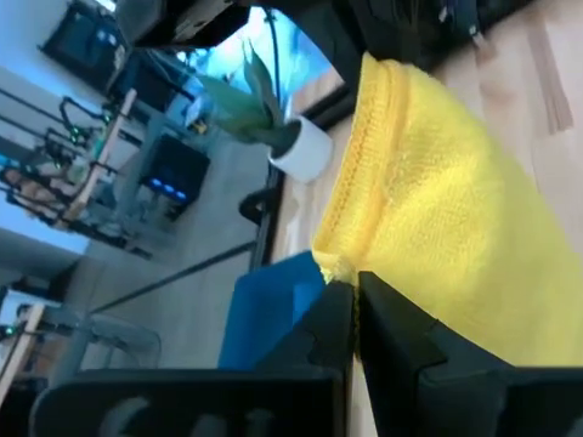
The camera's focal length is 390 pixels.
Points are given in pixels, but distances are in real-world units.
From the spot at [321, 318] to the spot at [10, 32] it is 14.1 feet.
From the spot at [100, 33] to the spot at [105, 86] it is 1.5 feet.
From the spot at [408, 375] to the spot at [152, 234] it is 11.4 feet.
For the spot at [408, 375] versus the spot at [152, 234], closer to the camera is the spot at [408, 375].
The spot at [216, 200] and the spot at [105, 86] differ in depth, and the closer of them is the spot at [216, 200].
